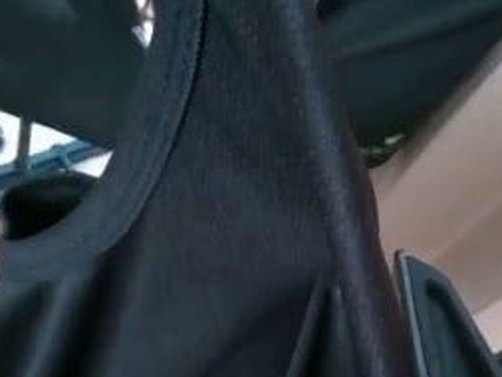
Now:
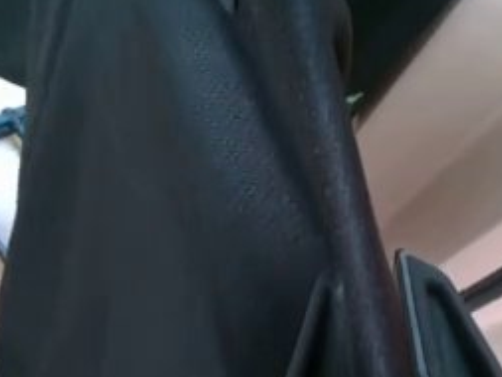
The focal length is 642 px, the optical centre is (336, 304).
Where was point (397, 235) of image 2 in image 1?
hidden
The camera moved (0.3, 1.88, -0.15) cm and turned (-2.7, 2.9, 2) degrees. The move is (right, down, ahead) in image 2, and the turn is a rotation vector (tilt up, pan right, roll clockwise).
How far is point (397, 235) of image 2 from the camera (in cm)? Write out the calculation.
In image 1: hidden, so can't triangulate
Estimated depth ≈ 88.8 cm
